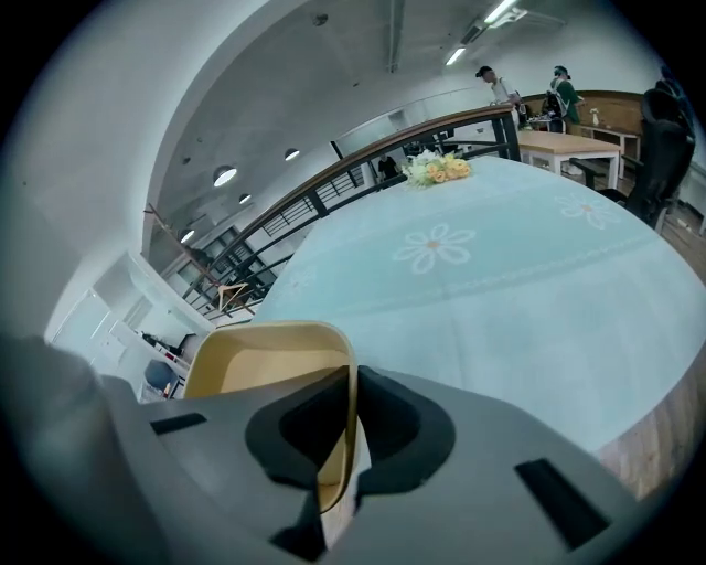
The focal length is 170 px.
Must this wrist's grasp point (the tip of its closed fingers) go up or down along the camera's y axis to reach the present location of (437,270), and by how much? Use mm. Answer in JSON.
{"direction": "up", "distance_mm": 76}

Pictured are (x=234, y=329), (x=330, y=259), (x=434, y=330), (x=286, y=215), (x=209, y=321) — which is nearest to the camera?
(x=234, y=329)

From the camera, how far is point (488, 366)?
0.422 feet

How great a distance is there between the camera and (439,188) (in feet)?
1.604

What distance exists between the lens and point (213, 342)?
0.439ft

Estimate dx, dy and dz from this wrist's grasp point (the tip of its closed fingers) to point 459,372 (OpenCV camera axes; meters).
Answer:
(0.110, 0.034, 0.034)

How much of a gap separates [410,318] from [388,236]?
0.823ft

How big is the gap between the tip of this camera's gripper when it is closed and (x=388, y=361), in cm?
10.1

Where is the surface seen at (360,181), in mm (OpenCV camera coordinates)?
(181, -4309, 6272)

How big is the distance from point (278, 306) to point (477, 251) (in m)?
0.463

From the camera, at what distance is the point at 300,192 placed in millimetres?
966

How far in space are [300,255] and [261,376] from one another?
0.558m

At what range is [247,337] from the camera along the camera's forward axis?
136 millimetres

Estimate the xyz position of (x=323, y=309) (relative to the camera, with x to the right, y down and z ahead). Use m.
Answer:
(-0.062, 0.047, 0.320)

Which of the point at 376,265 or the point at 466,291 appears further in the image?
the point at 376,265

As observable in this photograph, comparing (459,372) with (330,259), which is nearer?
(459,372)

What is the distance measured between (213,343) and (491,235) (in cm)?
42.3

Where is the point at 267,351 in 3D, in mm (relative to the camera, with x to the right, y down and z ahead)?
(-84, 63, 143)

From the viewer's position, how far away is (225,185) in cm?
436.3

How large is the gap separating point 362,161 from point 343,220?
0.423 m

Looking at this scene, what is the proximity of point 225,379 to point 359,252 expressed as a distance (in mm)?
369

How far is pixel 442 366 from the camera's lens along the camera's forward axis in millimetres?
153

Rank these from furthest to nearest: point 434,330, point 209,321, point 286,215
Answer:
point 286,215, point 209,321, point 434,330

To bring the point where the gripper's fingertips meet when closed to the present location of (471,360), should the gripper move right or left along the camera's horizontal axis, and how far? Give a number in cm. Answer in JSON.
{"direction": "right", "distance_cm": 12.5}

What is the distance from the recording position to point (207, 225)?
435.3cm

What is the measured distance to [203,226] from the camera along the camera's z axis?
13.841 ft

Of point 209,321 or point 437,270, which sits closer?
point 437,270
